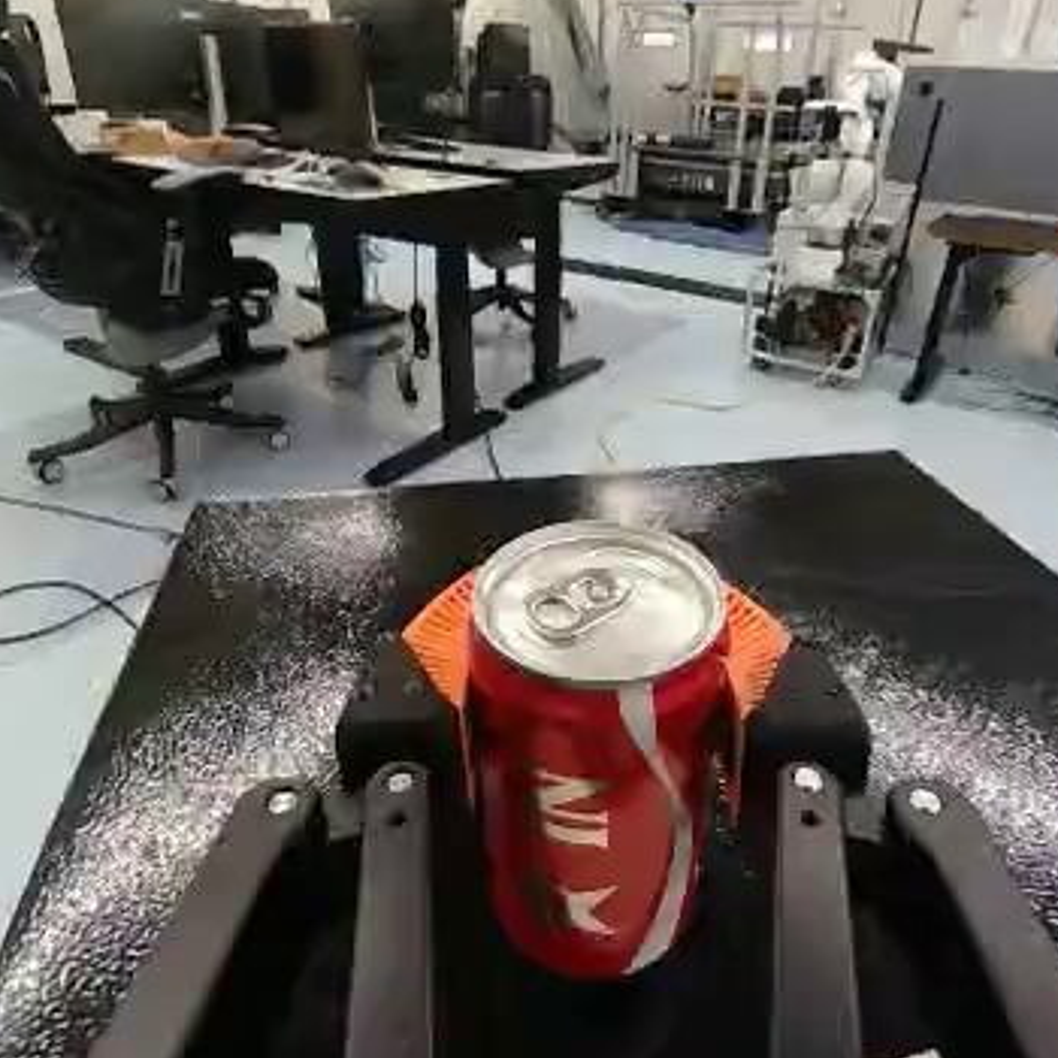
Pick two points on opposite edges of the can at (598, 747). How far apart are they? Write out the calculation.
Real span ≈ 11.2 cm
Edges: (598, 524), (598, 974)
Span in the image = 974 - 524 = 450 px
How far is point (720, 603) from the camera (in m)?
0.158
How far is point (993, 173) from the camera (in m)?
2.895
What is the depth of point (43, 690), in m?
1.283
